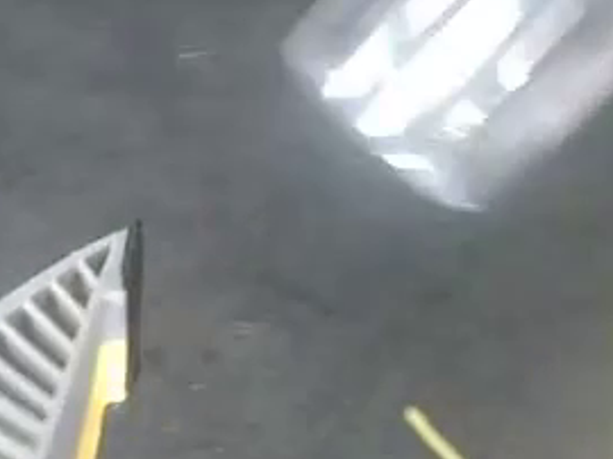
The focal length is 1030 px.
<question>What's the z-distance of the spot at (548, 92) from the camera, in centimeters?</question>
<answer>19.2 cm.</answer>
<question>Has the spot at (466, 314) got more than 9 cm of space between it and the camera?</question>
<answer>Yes.</answer>
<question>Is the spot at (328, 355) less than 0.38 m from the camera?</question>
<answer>Yes.</answer>
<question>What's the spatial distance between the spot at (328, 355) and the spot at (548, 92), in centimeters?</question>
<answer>7.0 cm.</answer>
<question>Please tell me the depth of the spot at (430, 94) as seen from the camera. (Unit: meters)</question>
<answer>0.188 m.</answer>
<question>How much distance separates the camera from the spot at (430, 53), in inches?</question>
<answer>7.2 in.</answer>
